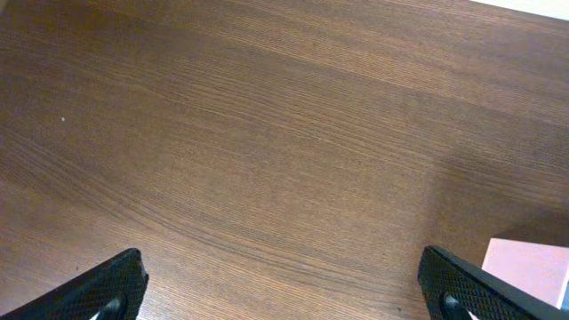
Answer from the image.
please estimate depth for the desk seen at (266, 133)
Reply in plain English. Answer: The camera is separated from the desk seen at (266, 133) by 383 millimeters.
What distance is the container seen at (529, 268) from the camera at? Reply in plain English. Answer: Seen from the camera, the container seen at (529, 268) lies at a depth of 266 millimeters.
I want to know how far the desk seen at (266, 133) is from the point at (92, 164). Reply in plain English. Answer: The direct distance between the desk seen at (266, 133) and the point at (92, 164) works out to 241 millimeters.
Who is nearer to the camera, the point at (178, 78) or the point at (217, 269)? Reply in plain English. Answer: The nearer to the camera, of the point at (178, 78) and the point at (217, 269), is the point at (217, 269).
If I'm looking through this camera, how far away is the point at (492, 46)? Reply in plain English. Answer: The z-distance from the camera to the point at (492, 46) is 386 millimeters.
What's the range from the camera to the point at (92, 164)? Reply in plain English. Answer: The distance between the lens and the point at (92, 164) is 390 millimeters.
